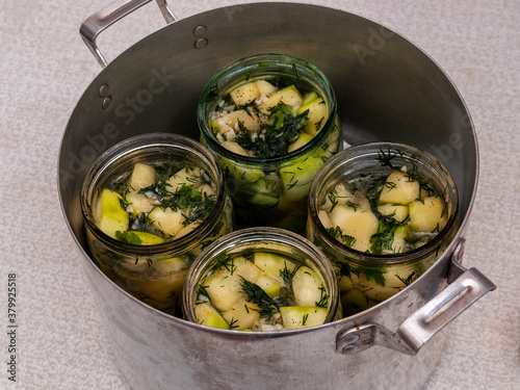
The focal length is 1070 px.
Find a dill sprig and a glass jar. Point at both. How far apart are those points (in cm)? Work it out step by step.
Dill sprig: pixel (259, 299), depth ≈ 65.1 cm
Glass jar: pixel (166, 254), depth ≈ 65.5 cm
Gap in the image plane ≈ 6.2 cm
Depth gap = 65.5 − 65.1 = 0.4 cm
Total distance = √(gap in the image plane² + depth gap²) = √(6.2² + 0.4²) = 6.2 cm
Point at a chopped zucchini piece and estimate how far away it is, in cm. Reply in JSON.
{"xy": [110, 212], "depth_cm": 68.9}
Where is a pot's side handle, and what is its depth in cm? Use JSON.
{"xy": [421, 317], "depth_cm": 58.2}
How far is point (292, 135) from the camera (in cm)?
71.6
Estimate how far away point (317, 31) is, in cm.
76.4
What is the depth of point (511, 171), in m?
0.858
